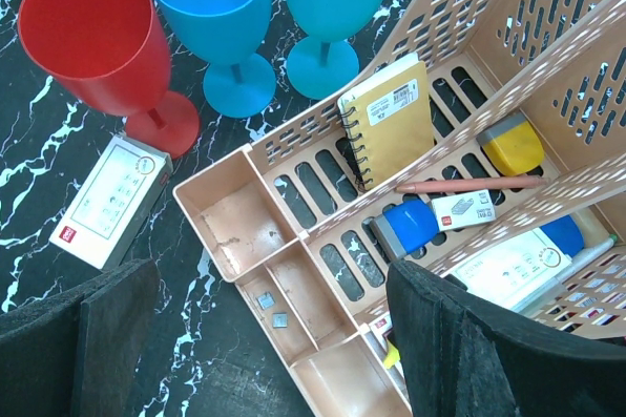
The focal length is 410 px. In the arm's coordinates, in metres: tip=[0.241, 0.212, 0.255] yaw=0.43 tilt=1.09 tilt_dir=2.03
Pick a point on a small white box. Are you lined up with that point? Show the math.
Small white box: at (102, 222)
Spot straight below the gripper: (287, 290)
Error right in the image ≈ -0.163 m
Error up in the image ≈ 0.060 m
Image right, in the arm's axes = (cos(yaw), sin(yaw)) = (cos(0.43), sin(0.43)) = (0.909, 0.417)
Image up, in the arm's axes = (-sin(yaw), cos(yaw)) = (-0.417, 0.909)
Move = error right * image right + error up * image up = -0.163 * (0.909, 0.417) + 0.060 * (-0.417, 0.909) = (-0.173, -0.013) m
Target = tip + move = (0.241, 0.212) + (-0.173, -0.013) = (0.068, 0.199) m
Distance to move = sqrt((-0.173)^2 + (-0.013)^2) = 0.173 m
Lined up (within 0.02 m)? 0.173 >= 0.02, so no
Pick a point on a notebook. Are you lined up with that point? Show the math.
Notebook: at (384, 109)
Spot straight below the gripper: (287, 290)
Error right in the image ≈ 0.081 m
Error up in the image ≈ 0.146 m
Image right, in the arm's axes = (cos(yaw), sin(yaw)) = (cos(0.43), sin(0.43)) = (0.909, 0.417)
Image up, in the arm's axes = (-sin(yaw), cos(yaw)) = (-0.417, 0.909)
Move = error right * image right + error up * image up = 0.081 * (0.909, 0.417) + 0.146 * (-0.417, 0.909) = (0.013, 0.166) m
Target = tip + move = (0.241, 0.212) + (0.013, 0.166) = (0.254, 0.378) m
Distance to move = sqrt(0.013^2 + 0.166^2) = 0.167 m
Lined up (within 0.02 m)? 0.167 >= 0.02, so no
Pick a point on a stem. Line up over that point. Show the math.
Stem: at (326, 51)
Spot straight below the gripper: (287, 290)
Error right in the image ≈ 0.037 m
Error up in the image ≈ 0.226 m
Image right, in the arm's axes = (cos(yaw), sin(yaw)) = (cos(0.43), sin(0.43)) = (0.909, 0.417)
Image up, in the arm's axes = (-sin(yaw), cos(yaw)) = (-0.417, 0.909)
Move = error right * image right + error up * image up = 0.037 * (0.909, 0.417) + 0.226 * (-0.417, 0.909) = (-0.061, 0.221) m
Target = tip + move = (0.241, 0.212) + (-0.061, 0.221) = (0.180, 0.433) m
Distance to move = sqrt((-0.061)^2 + 0.221^2) = 0.229 m
Lined up to begin with (within 0.02 m)? 0.229 >= 0.02, so no
